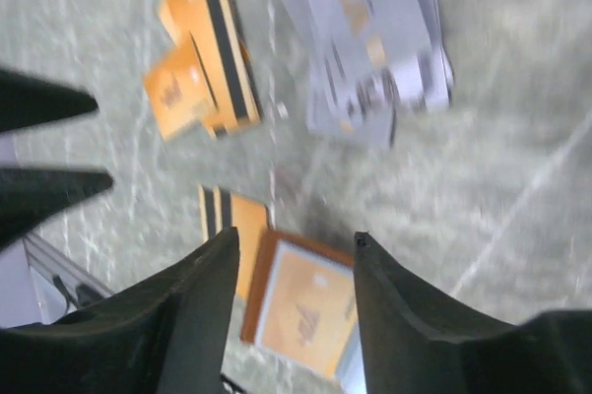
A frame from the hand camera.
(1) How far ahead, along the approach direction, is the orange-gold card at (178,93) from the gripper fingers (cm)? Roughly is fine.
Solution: 17 cm
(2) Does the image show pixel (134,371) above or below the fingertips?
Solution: below
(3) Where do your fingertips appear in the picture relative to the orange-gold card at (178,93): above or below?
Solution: below
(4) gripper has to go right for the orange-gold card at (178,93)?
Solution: no
